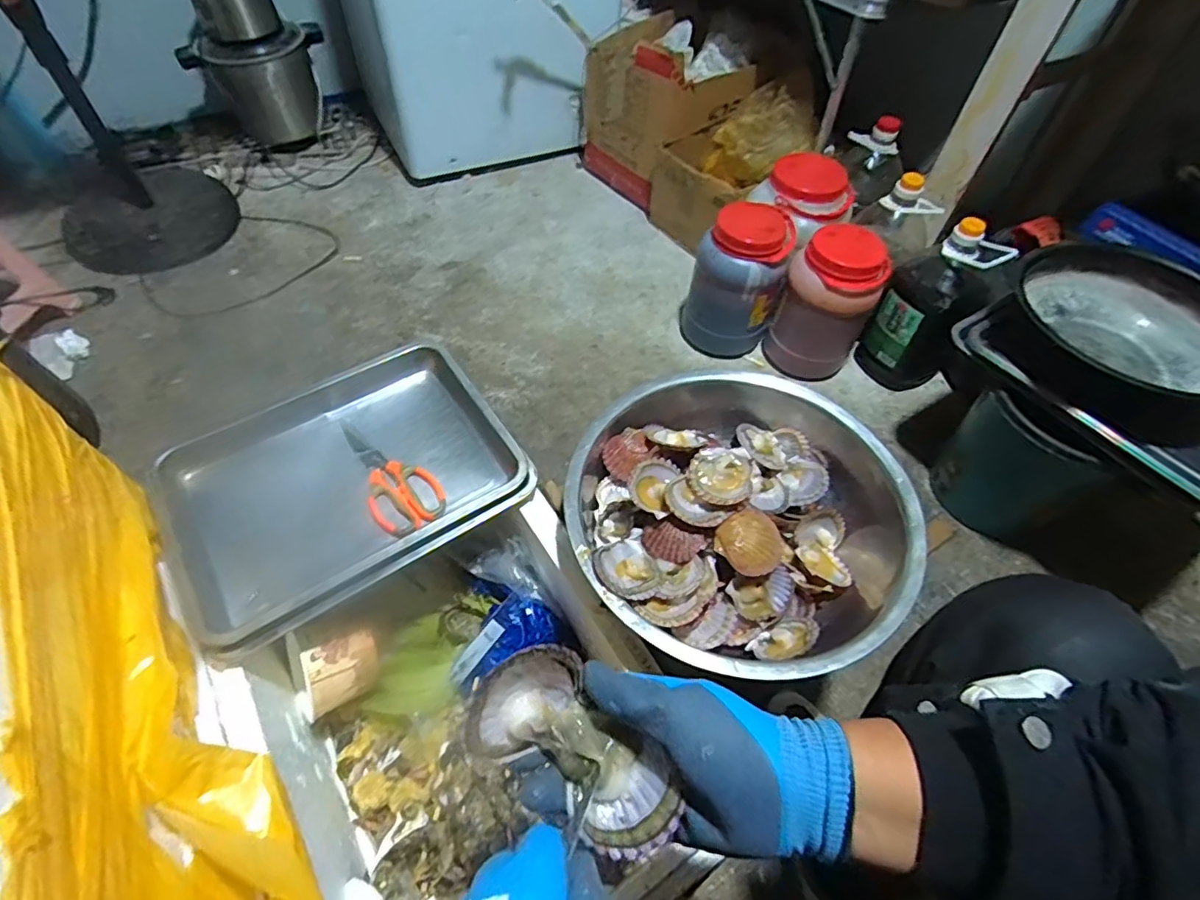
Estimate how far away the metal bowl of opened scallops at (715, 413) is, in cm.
66.4
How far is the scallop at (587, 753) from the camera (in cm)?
33.6
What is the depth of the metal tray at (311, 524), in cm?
71.5
